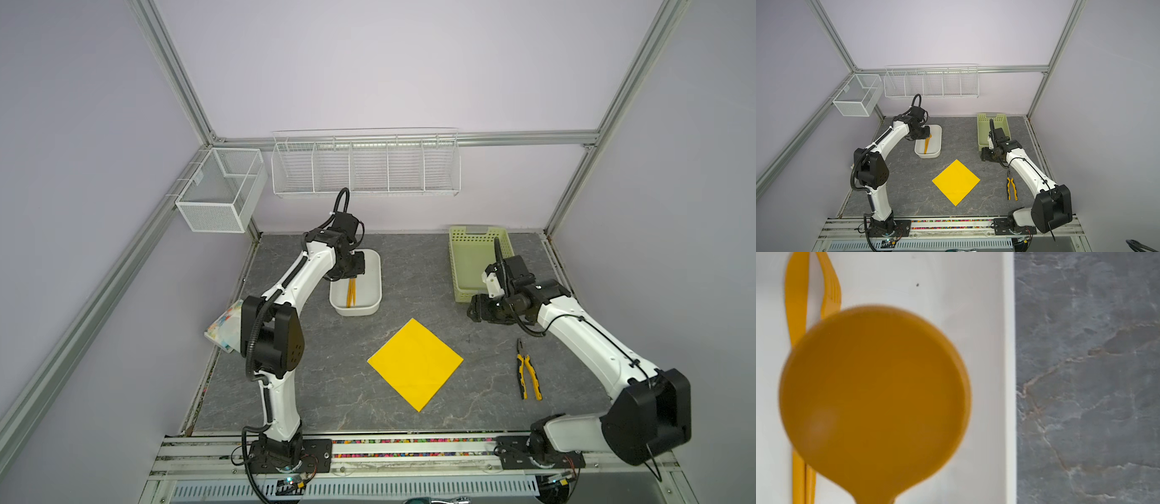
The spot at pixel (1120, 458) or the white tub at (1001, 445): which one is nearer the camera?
the white tub at (1001, 445)
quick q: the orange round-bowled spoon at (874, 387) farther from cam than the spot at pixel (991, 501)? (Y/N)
N
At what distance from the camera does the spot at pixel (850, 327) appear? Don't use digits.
seven centimetres
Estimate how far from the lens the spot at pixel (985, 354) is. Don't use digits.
nineteen centimetres
